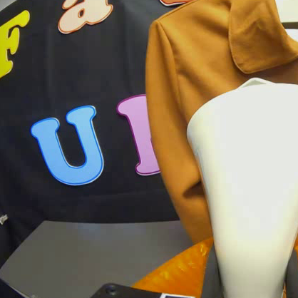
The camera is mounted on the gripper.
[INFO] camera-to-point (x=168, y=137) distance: 268 mm
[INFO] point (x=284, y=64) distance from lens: 189 mm
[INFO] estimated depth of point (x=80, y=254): 452 mm
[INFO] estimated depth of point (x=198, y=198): 256 mm
